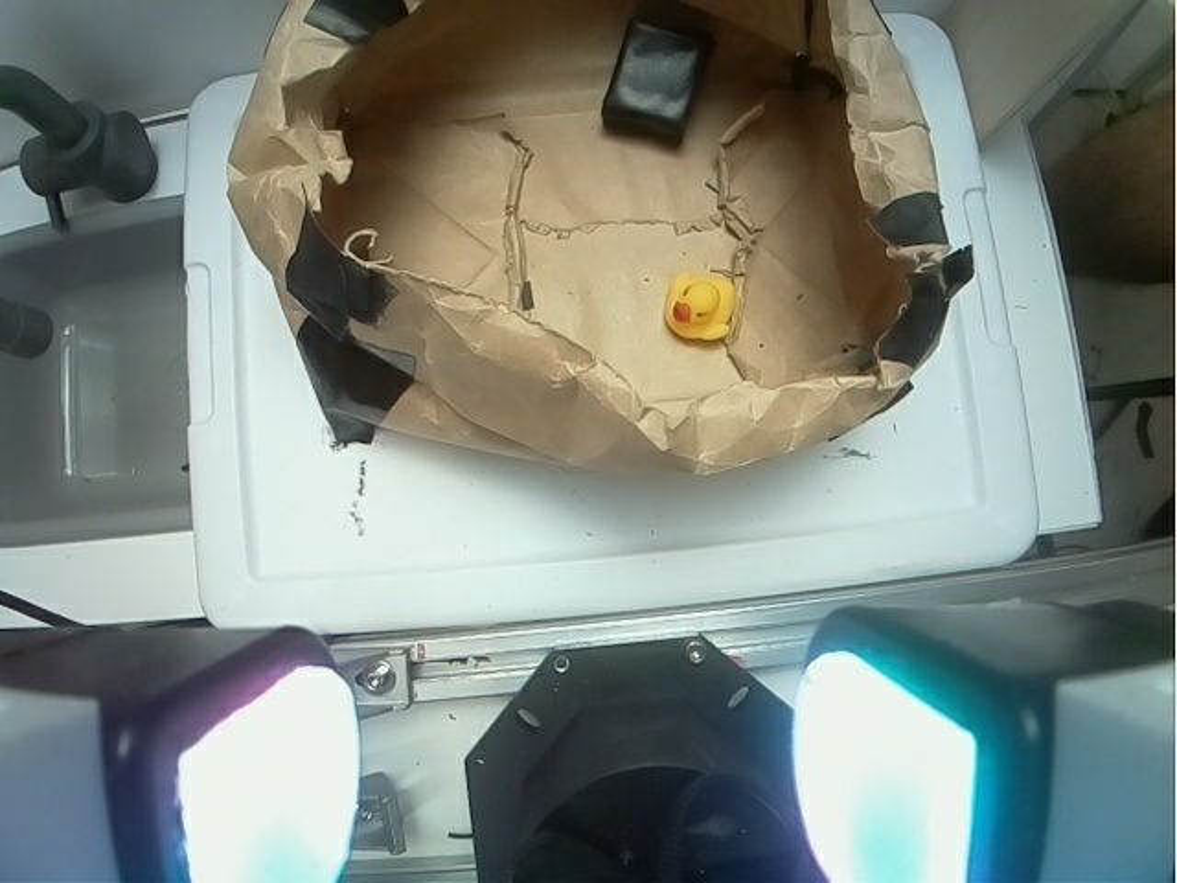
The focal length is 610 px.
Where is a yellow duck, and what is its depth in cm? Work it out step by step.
Pixel: (701, 304)
Edges: (696, 340), (703, 275)
Size in pixels = √((703 − 696)² + (340 − 275)²) = 65 px
Real size ≈ 3.0 cm
Depth = focal length × real size ÷ size in pixels = 610 × 3.0 ÷ 65 = 28.2 cm
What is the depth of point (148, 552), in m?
0.311
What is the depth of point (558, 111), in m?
0.310
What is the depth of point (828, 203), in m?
0.299
